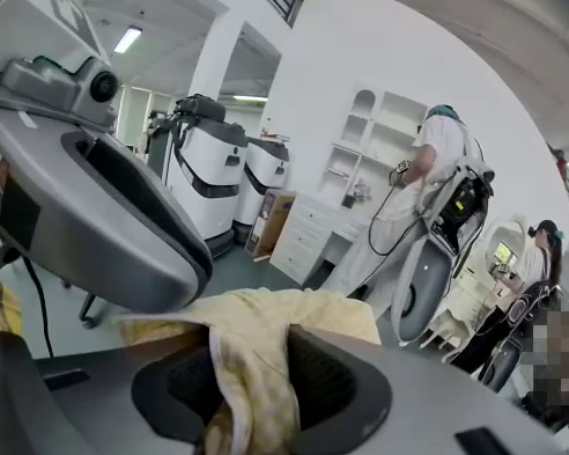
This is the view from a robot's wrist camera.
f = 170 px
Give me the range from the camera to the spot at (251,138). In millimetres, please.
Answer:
Somewhere near 1533mm.
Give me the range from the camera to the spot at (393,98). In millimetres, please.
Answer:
Somewhere near 1247mm.
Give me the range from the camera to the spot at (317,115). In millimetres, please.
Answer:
Somewhere near 1699mm.
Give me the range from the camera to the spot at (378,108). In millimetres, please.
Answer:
Somewhere near 1282mm.
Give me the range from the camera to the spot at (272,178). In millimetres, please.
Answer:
Somewhere near 1665mm.
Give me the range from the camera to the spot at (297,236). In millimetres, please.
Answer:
Somewhere near 1473mm.
